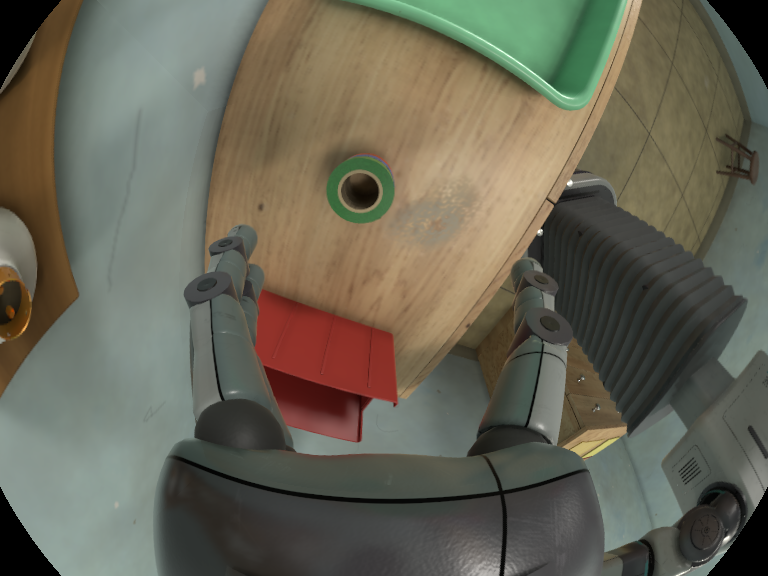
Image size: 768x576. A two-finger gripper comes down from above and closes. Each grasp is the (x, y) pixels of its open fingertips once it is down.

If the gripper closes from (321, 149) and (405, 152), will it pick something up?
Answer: No

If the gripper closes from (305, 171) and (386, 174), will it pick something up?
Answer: No

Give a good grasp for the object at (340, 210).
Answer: [[325, 169], [400, 200]]

